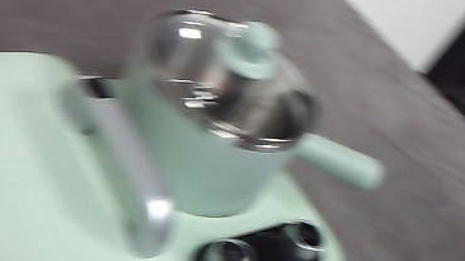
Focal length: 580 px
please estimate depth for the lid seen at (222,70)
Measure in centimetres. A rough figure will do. Roughly 45 centimetres.
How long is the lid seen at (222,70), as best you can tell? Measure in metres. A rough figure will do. Roughly 0.15 metres.
